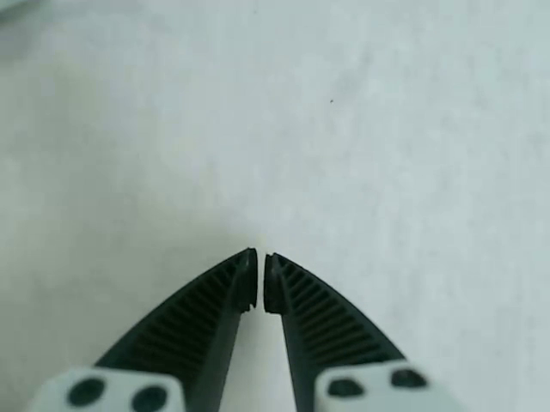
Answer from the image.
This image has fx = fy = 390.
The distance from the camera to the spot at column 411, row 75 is fifteen centimetres.
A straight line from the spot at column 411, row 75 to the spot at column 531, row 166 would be five centimetres long.
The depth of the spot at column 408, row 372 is eight centimetres.
